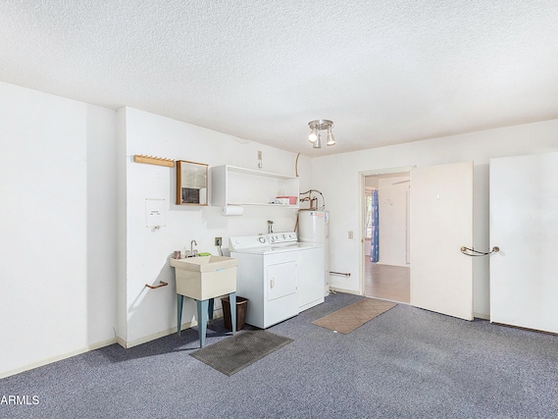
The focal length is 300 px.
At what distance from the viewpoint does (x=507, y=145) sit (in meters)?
3.71

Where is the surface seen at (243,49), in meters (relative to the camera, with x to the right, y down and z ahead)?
(-0.23, -1.06, 2.01)

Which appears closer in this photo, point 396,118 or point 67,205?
point 67,205

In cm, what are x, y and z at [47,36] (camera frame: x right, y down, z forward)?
(-141, -105, 188)

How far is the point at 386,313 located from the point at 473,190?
1932 millimetres

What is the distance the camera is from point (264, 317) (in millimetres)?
3470

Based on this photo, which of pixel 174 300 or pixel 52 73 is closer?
pixel 52 73

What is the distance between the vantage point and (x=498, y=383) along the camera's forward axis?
2.33 meters

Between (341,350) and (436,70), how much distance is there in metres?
2.56

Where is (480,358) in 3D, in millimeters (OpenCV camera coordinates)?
(1817, 1346, 2718)

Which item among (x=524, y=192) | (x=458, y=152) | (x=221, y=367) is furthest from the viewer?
(x=458, y=152)

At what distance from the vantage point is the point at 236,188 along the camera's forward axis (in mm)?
4216

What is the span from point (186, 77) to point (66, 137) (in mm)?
1362

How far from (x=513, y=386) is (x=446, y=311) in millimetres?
1642

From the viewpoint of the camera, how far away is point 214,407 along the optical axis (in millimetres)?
2075

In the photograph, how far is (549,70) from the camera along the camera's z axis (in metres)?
2.25

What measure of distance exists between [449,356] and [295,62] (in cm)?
286

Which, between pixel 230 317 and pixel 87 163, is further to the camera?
pixel 230 317

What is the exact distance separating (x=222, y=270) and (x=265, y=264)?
550mm

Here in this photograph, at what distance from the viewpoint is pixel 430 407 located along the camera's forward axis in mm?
2040

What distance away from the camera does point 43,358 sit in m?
2.68

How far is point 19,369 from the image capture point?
255 cm

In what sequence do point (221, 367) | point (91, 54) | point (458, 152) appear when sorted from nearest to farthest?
point (91, 54)
point (221, 367)
point (458, 152)
